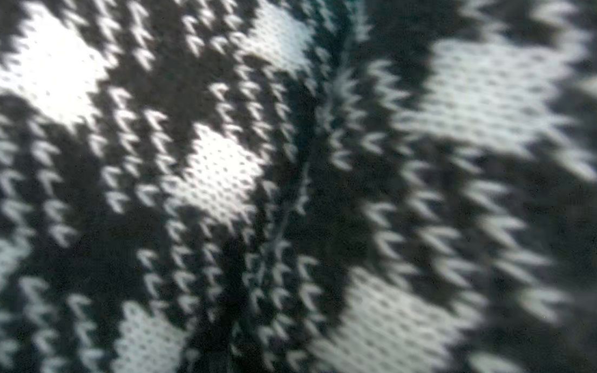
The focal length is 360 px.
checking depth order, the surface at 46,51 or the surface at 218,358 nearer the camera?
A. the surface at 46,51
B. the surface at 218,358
A.
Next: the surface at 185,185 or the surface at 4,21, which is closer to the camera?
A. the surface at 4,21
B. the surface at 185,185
A.
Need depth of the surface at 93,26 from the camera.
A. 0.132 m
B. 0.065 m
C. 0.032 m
B.
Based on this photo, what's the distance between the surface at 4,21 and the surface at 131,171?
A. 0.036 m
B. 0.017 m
A.
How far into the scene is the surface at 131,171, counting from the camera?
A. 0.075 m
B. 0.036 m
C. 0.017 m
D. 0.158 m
A.
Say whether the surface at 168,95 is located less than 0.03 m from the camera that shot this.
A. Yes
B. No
B.
